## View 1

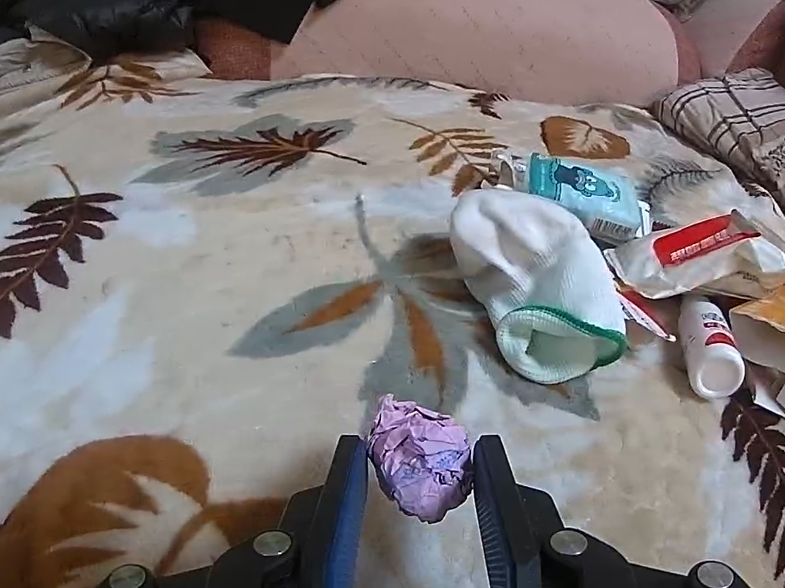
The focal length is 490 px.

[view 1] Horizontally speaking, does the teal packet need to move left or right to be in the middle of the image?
Left.
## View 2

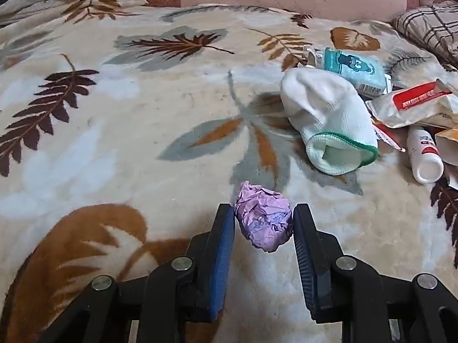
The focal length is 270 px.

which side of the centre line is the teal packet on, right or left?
Right.
